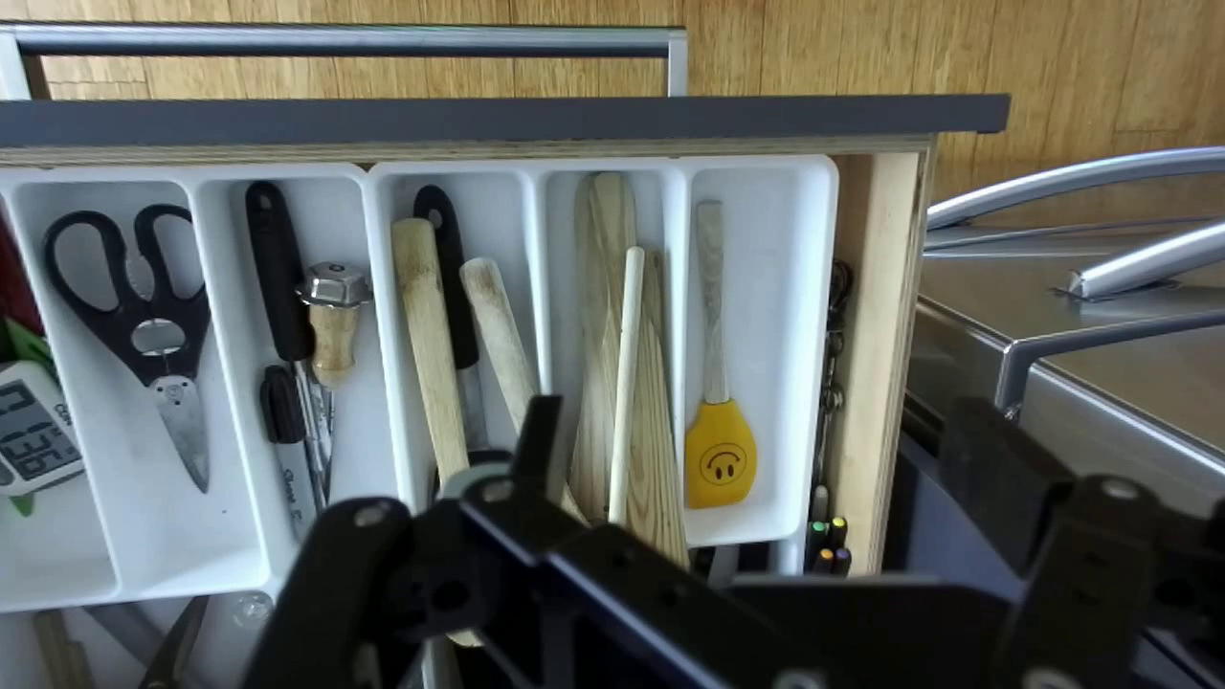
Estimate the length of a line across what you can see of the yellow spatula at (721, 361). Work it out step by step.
Real size ~ 22.9 cm
Edges: (721, 205), (721, 505)
Apparent size = 505 - 205 = 300 px
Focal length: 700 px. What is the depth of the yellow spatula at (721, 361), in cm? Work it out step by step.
Distance from the camera = focal length * real size / apparent size = 700 * 22.9 / 300 = 53.4 cm
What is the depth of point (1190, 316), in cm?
44.0
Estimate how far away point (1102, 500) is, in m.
0.11
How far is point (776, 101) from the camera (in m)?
0.37
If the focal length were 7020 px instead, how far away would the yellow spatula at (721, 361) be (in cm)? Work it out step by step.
Distance from the camera = focal length * real size / apparent size = 7020 * 22.9 / 300 = 535.9 cm
